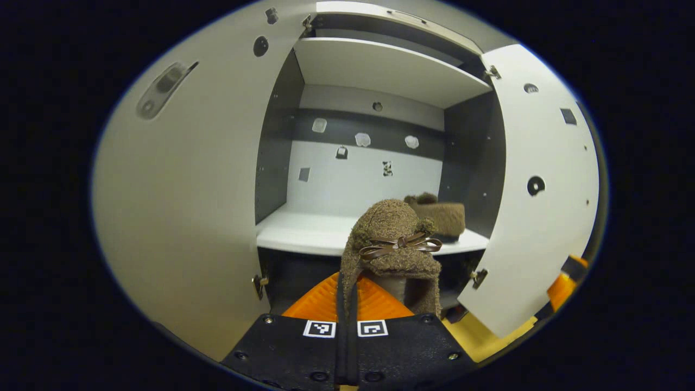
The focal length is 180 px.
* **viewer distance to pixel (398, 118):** 46.5 cm
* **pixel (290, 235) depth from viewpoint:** 25.9 cm
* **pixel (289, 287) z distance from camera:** 33.3 cm
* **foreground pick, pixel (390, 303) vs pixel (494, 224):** pixel (390, 303)
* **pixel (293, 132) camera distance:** 44.9 cm
